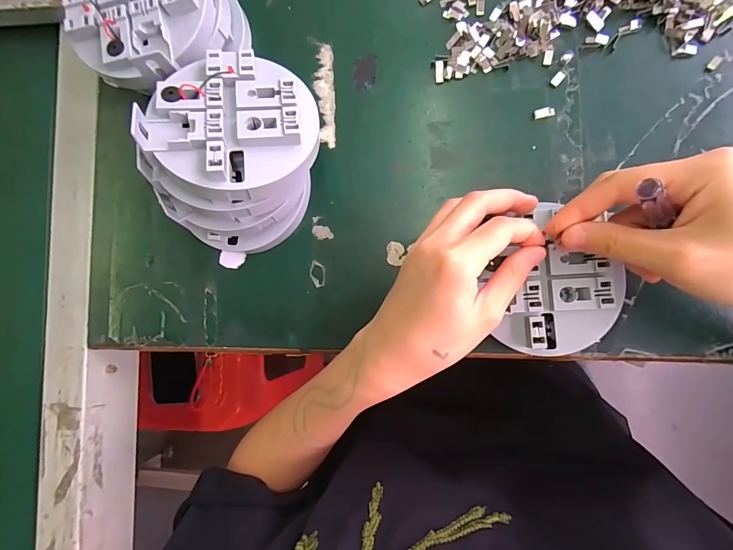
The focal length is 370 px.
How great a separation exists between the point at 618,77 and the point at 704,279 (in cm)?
17.4

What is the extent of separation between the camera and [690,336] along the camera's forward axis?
25.6 cm

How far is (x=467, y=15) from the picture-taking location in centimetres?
28.6

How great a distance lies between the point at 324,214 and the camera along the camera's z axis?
0.953ft

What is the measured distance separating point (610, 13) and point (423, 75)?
13.9cm

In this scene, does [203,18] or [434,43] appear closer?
[203,18]

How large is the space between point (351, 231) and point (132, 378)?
0.837 feet

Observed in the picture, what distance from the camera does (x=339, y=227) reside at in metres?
0.289

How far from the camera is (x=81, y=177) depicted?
0.315 meters

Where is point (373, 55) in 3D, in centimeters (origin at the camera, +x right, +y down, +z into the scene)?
(0.6, -17.4, 29.5)

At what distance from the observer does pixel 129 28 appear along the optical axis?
255 mm

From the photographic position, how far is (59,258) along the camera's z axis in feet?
1.029

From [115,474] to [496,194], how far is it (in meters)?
0.394

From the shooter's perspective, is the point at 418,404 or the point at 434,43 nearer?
the point at 434,43

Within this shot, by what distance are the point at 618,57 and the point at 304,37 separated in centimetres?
24.0

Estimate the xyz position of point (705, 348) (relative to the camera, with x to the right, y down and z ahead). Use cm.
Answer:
(23.2, 5.0, 25.4)

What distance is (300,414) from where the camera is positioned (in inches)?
10.61

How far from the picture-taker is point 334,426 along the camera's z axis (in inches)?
10.09

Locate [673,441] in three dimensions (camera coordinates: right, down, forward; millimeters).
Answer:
(808, 437, 976)

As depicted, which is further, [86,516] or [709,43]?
[86,516]

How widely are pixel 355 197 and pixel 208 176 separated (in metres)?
0.110
